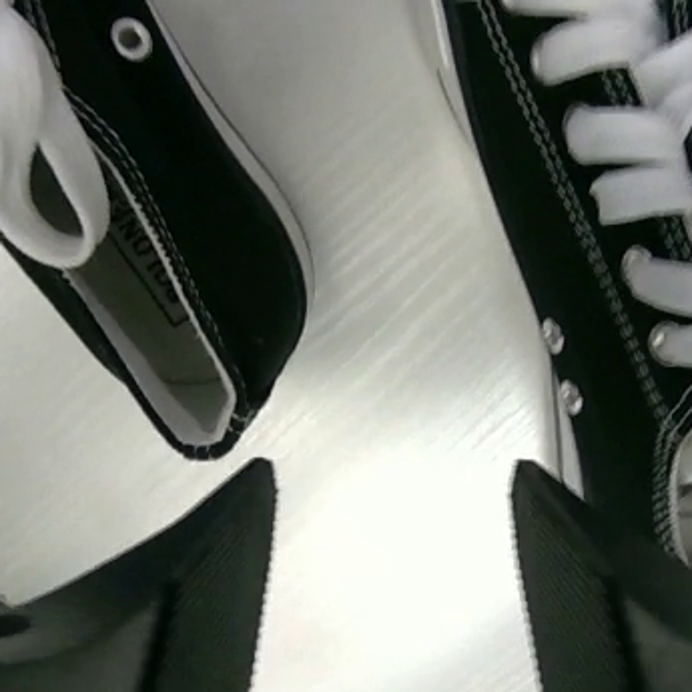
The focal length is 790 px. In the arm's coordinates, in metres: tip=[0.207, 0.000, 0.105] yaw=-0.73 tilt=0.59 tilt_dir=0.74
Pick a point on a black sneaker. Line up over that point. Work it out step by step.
Black sneaker: pixel (9, 35)
Where the gripper would land: (372, 358)
Gap right in the image ≈ -0.066 m
Gap up in the image ≈ 0.081 m
Image right, in the arm's axes = (cos(yaw), sin(yaw)) = (cos(-0.73), sin(-0.73)) = (0.745, -0.667)
Image up, in the arm's axes = (-sin(yaw), cos(yaw)) = (0.667, 0.745)
Move = gap right · image right + gap up · image up = -0.066 · (0.745, -0.667) + 0.081 · (0.667, 0.745) = (0.005, 0.104) m
Target = tip + move = (0.207, 0.000) + (0.005, 0.104) = (0.212, 0.104) m
Distance to move = √(0.005² + 0.104²) = 0.104 m
Lined up before moving (within 0.02 m)? 0.104 ≥ 0.02, so no
